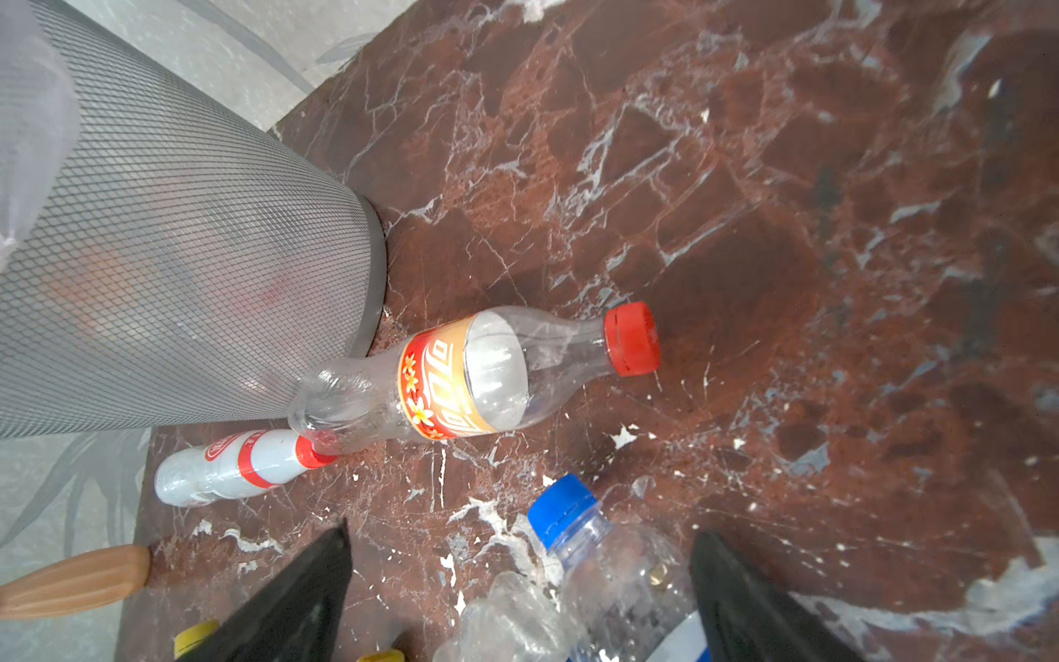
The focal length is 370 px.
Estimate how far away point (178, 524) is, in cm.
45.0
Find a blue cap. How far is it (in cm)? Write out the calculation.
Pixel: (568, 500)
Endpoints: (535, 532), (583, 484)
Size in the image = sqrt((583 - 535)^2 + (532 - 484)^2) = 68 px
Real size ≈ 2.9 cm
Depth = focal length * real size / size in the image = 370 * 2.9 / 68 = 15.8 cm
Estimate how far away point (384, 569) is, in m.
0.265
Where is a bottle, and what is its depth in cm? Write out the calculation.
Pixel: (487, 373)
Endpoints: (455, 322), (491, 432)
Size in the image = sqrt((491 - 455)^2 + (432 - 322)^2) = 116 px
Real size ≈ 5.5 cm
Depth = focal length * real size / size in the image = 370 * 5.5 / 116 = 17.5 cm
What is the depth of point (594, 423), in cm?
20.3
